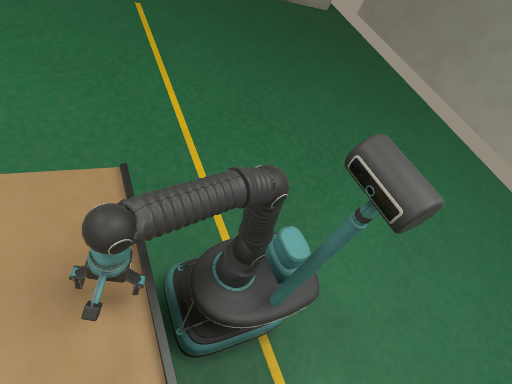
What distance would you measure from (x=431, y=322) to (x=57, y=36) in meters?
3.258

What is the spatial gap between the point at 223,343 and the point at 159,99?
1766 mm

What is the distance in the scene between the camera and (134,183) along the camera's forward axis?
1.861m

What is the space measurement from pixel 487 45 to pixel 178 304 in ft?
14.822

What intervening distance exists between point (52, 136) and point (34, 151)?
145 mm

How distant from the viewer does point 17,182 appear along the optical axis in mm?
807

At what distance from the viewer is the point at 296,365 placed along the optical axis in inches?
60.72

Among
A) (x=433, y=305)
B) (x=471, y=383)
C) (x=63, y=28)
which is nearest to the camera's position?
(x=471, y=383)

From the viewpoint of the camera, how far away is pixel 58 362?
0.617 metres

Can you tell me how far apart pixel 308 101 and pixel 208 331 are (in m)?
2.394

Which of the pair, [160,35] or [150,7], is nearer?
[160,35]

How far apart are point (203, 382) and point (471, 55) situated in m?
4.629

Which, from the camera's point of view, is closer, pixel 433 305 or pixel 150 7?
pixel 433 305

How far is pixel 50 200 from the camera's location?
0.808 metres

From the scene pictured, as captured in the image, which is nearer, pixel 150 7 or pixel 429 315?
pixel 429 315

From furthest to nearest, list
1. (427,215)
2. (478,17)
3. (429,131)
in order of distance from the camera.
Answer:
(478,17), (429,131), (427,215)

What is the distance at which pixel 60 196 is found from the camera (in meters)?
0.823

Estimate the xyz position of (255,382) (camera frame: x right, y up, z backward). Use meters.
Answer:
(-0.002, -0.845, -1.436)

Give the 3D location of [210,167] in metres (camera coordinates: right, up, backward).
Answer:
(-0.301, 0.162, -2.140)

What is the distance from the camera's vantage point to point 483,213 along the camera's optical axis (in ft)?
9.661

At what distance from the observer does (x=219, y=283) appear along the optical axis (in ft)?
3.989

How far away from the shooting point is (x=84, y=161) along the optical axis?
6.026 ft

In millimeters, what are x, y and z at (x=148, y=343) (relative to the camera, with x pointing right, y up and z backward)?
(-229, -322, -688)
